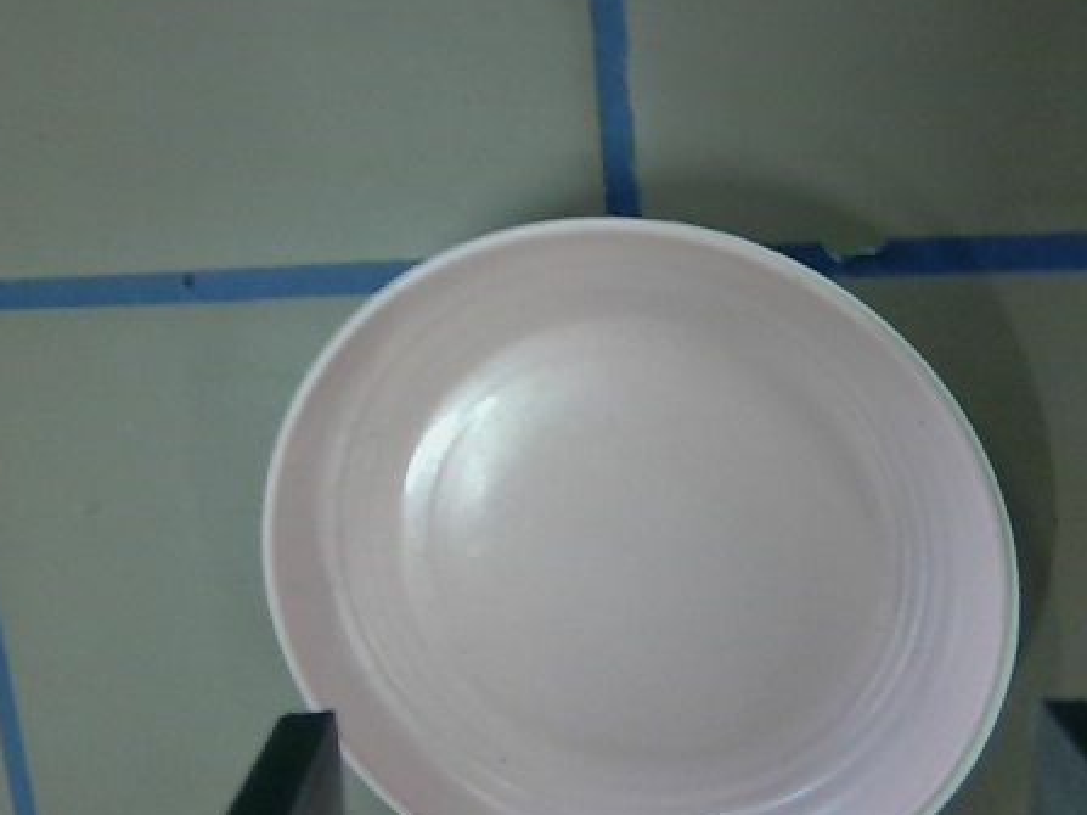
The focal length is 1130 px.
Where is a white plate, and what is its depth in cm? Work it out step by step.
Pixel: (640, 565)
Endpoints: (266, 563), (1012, 563)
Apparent size = 1012 - 266 = 746 px
True size ≈ 20.7 cm
Distance = focal length * true size / apparent size = 1130 * 20.7 / 746 = 31.4 cm
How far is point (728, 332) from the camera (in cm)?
30.4
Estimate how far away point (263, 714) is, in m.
0.386
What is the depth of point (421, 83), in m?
0.325
